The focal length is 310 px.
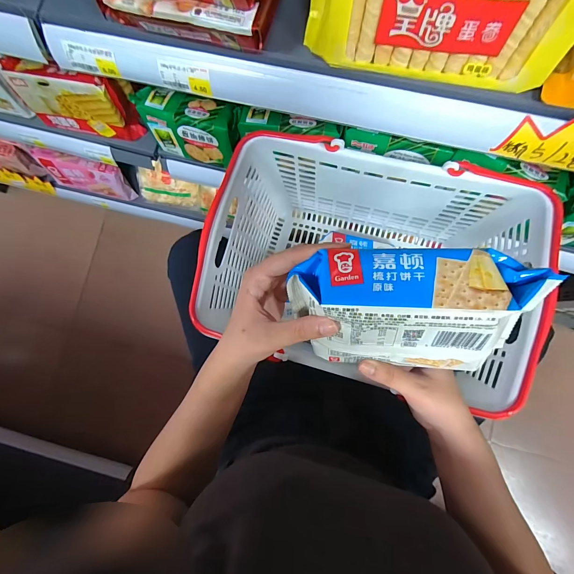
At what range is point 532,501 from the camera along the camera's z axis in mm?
998

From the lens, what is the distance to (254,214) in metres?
0.543

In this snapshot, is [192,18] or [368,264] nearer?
[368,264]

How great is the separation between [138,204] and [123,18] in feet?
2.552

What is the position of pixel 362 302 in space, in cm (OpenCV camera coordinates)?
(4.7, 1.0, 19.2)

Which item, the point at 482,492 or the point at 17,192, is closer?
the point at 482,492

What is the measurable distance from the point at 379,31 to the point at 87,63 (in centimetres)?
32.5

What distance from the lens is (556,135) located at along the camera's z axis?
29.8 cm

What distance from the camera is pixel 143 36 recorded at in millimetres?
322

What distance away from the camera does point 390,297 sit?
0.190 meters

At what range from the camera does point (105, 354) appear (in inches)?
57.72

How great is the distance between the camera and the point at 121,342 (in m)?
1.503

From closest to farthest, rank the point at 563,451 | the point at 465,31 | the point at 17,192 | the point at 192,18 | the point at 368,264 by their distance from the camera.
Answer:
1. the point at 368,264
2. the point at 465,31
3. the point at 192,18
4. the point at 563,451
5. the point at 17,192

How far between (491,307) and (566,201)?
424 mm

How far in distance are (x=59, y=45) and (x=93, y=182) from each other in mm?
700

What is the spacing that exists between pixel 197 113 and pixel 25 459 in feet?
5.465

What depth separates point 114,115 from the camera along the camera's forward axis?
553 millimetres

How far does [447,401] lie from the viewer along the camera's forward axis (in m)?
0.265

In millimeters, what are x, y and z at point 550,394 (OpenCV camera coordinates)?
(905, 368, 1051)

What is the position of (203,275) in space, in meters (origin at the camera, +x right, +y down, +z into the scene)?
(-0.118, -0.017, 0.432)

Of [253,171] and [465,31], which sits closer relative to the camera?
[465,31]

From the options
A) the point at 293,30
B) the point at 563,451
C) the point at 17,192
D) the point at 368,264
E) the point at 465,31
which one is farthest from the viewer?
the point at 17,192

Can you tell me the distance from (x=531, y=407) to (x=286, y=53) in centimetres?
130.0
